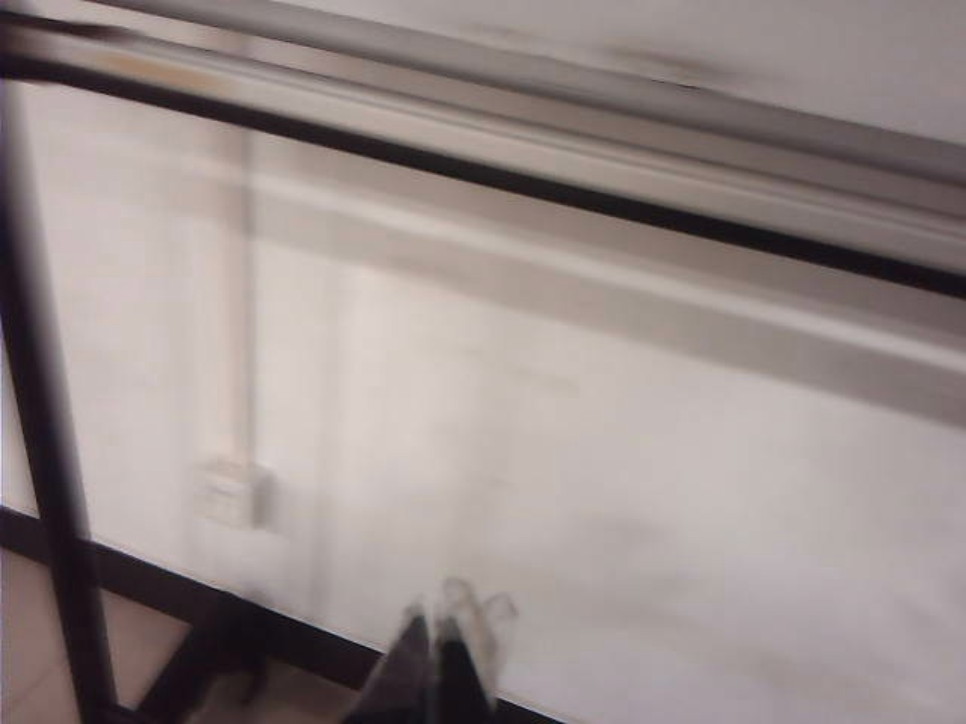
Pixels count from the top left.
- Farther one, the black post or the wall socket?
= wall socket
